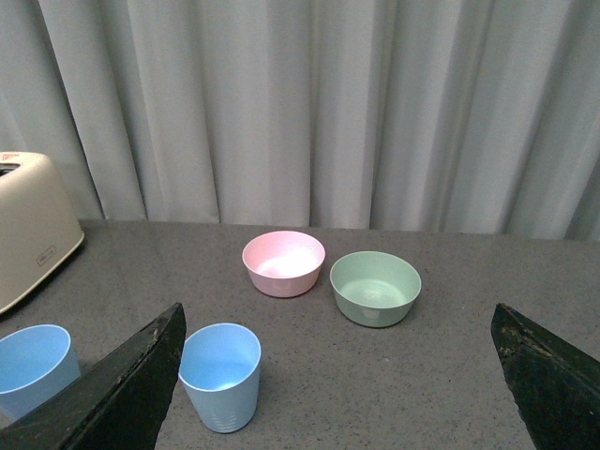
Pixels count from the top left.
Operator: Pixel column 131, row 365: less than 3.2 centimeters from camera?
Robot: No.
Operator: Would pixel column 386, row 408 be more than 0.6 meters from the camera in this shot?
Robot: No.
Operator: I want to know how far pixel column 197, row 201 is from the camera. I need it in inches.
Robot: 27.2 inches.
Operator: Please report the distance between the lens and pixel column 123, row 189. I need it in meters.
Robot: 0.686 meters.
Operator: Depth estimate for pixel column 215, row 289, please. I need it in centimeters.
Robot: 54.5 centimeters.
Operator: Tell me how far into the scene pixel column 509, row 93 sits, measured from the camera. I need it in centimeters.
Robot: 57.6 centimeters.
